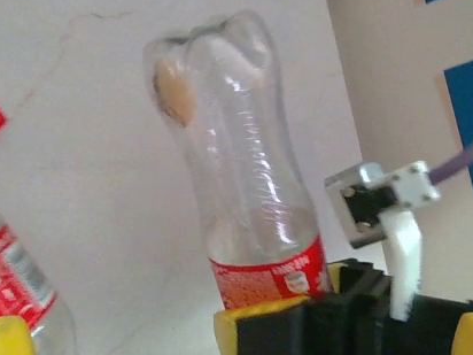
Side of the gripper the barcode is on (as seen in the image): left
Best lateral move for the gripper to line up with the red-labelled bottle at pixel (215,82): left.
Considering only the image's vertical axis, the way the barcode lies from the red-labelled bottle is down.
